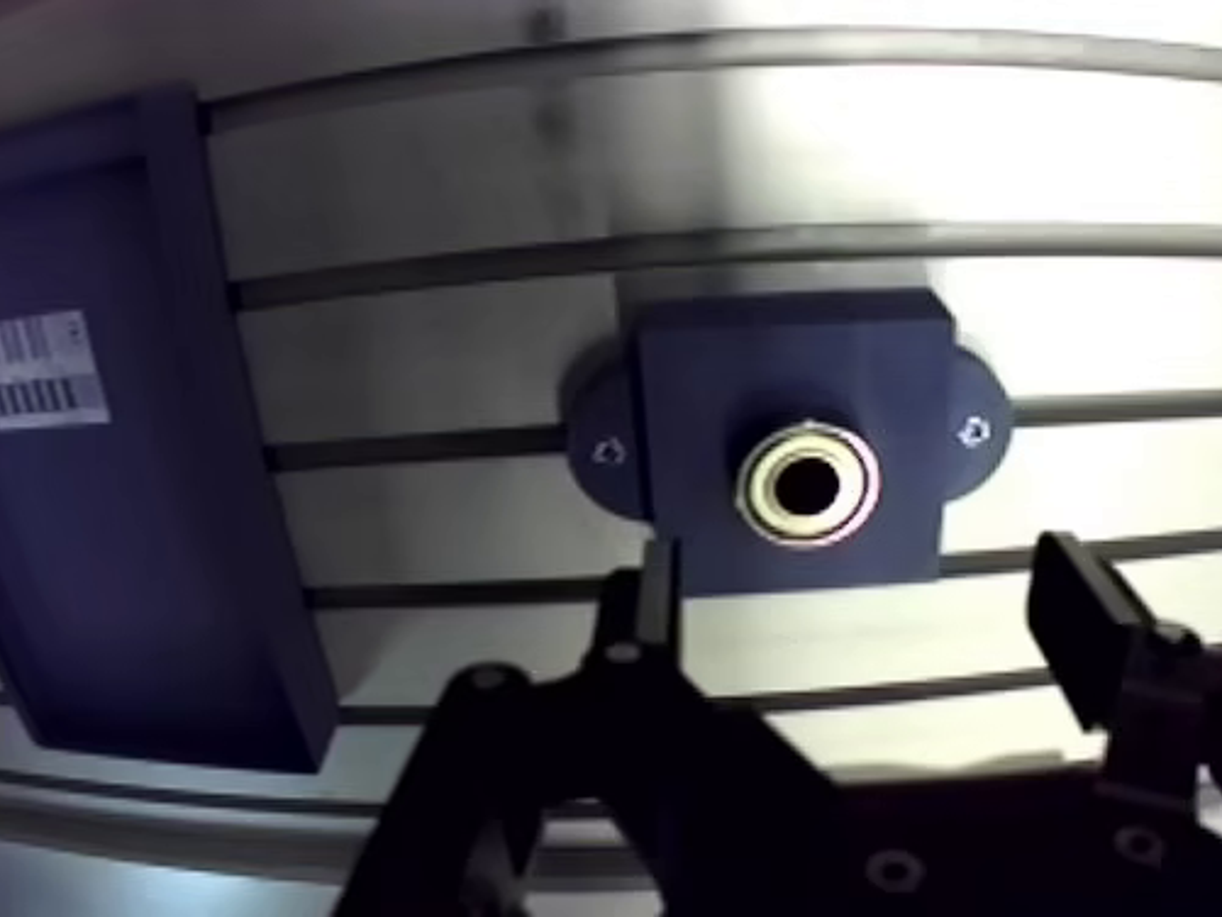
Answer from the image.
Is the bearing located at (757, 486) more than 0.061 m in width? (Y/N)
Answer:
N.
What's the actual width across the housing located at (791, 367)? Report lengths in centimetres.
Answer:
7.7 cm.
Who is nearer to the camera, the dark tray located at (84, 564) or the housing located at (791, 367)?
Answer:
The housing.
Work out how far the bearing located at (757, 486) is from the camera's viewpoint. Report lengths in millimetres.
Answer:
223 mm.
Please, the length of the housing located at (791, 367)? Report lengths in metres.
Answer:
0.119 m.
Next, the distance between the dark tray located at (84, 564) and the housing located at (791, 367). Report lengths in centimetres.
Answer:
23.7 cm.
